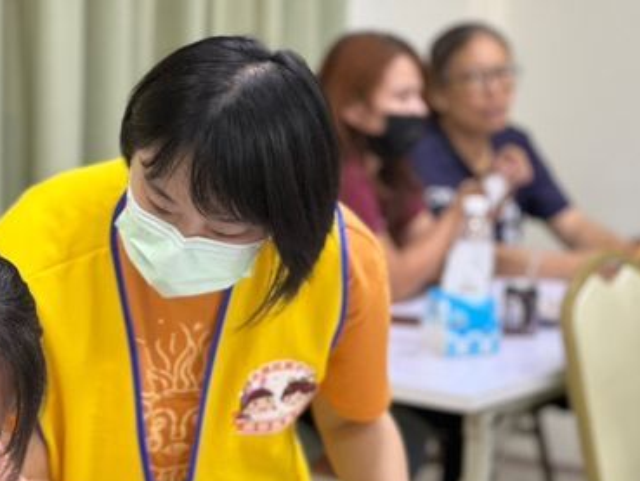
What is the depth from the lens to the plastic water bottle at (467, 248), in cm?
306.1
